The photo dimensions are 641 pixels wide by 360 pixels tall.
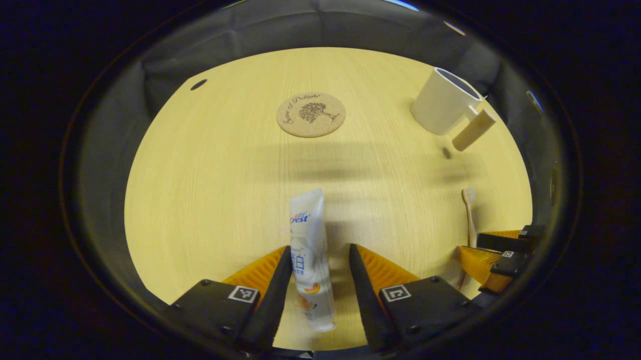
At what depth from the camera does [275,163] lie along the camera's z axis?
17.3cm

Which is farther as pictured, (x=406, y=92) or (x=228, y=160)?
(x=406, y=92)

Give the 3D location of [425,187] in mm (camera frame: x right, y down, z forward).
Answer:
(126, 4, 163)

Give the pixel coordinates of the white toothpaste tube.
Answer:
(309, 250)

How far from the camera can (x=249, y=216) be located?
154 millimetres

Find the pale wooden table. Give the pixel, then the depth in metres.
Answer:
[210, 165], 0.173 metres

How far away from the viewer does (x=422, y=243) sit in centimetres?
14.2

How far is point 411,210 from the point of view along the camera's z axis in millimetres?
155

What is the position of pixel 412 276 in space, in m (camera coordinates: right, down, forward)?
(0.064, 0.073, 0.080)

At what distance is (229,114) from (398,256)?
1.040 feet

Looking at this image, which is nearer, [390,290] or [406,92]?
[390,290]

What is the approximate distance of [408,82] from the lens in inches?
9.35

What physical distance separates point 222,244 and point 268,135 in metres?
0.158

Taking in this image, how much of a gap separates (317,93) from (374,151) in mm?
137

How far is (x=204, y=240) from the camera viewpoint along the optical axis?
142 mm

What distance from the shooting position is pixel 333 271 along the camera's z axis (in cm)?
13.7

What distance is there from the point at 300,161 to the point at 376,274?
0.144 m

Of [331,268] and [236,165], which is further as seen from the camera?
[236,165]

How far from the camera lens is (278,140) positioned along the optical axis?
0.182 m
